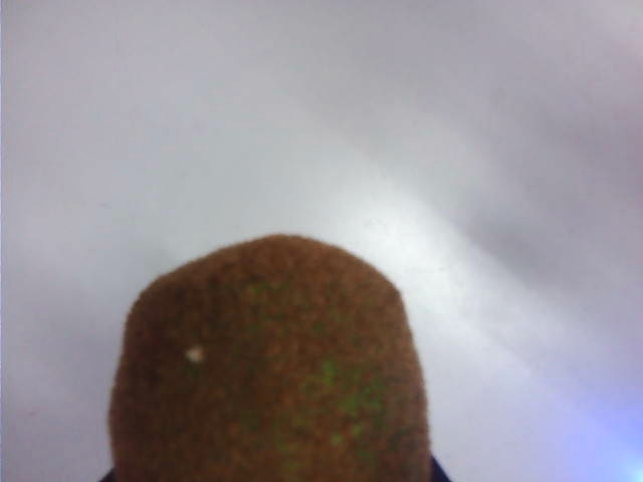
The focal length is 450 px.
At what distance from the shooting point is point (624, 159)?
0.672 feet

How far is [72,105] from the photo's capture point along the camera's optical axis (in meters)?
0.17

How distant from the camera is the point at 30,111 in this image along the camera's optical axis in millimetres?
168

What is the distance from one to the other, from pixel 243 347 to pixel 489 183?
159 millimetres

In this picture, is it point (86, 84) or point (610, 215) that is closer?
point (86, 84)

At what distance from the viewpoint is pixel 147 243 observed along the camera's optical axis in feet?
0.56

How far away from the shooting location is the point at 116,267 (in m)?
0.17

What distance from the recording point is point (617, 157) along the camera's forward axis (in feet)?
0.67

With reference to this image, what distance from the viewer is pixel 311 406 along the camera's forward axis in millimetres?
61

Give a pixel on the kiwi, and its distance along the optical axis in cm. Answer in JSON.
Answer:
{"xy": [268, 372], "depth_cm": 6.0}

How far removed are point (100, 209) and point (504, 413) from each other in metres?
0.17

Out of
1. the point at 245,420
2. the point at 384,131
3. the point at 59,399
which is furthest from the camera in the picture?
the point at 384,131

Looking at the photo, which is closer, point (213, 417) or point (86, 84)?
point (213, 417)

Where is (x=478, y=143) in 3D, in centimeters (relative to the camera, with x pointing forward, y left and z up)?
(19.5, -6.3, 4.2)

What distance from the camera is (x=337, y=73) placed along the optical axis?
0.19 m

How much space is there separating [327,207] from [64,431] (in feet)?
0.40

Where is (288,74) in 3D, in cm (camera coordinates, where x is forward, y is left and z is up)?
(18.4, 1.7, 6.8)

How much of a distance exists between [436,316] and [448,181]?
56mm
